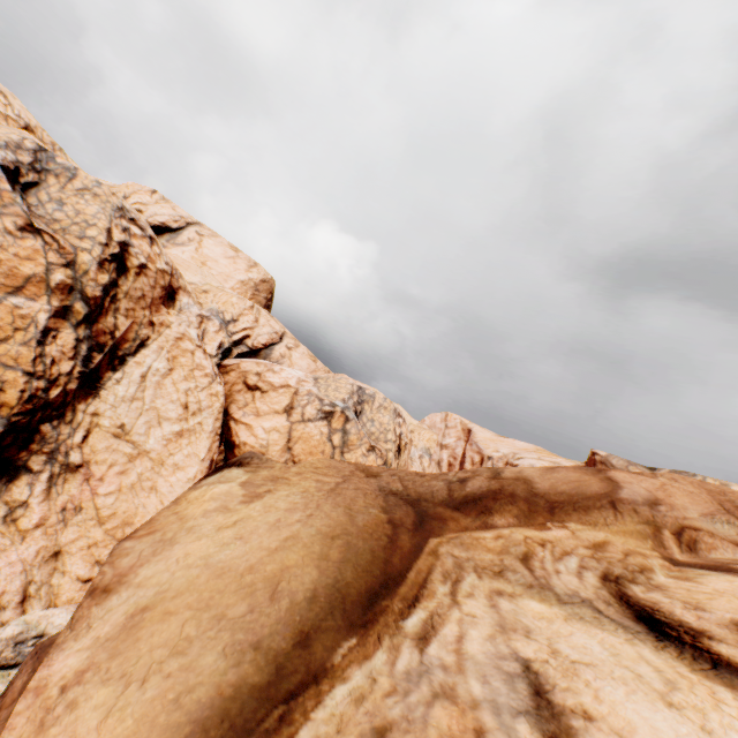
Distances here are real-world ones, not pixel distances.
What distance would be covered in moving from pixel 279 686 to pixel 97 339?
24.7 meters

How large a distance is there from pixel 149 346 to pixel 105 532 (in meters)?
11.6

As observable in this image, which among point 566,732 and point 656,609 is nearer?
point 566,732

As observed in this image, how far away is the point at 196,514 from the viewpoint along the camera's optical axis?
150 inches

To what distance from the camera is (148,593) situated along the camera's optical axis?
2875mm

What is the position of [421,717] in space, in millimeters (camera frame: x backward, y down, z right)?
(-2324, 2197, 330)

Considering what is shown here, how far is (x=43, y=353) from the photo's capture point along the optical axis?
18391 millimetres

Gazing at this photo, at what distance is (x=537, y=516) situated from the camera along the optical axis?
547 cm

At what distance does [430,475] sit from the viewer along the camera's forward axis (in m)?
7.25

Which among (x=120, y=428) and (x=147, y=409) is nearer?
(x=120, y=428)

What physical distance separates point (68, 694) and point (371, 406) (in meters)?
36.6

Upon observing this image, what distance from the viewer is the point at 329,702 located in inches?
92.7

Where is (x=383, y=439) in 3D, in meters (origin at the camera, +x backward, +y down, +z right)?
(-37.62, 7.23, 1.47)

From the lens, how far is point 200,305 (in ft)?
105

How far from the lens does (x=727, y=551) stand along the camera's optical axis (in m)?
5.19

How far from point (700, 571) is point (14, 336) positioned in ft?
82.3

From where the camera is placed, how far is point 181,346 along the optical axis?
27438 mm

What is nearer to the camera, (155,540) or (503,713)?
(503,713)

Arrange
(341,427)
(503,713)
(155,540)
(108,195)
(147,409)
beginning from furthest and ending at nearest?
(341,427) > (147,409) > (108,195) > (155,540) > (503,713)

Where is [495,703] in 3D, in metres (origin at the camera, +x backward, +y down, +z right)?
(-2.38, 2.16, 0.82)

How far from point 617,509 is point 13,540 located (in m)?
24.8

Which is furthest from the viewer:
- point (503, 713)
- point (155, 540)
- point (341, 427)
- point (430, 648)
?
point (341, 427)

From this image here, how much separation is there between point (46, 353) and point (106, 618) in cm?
2150
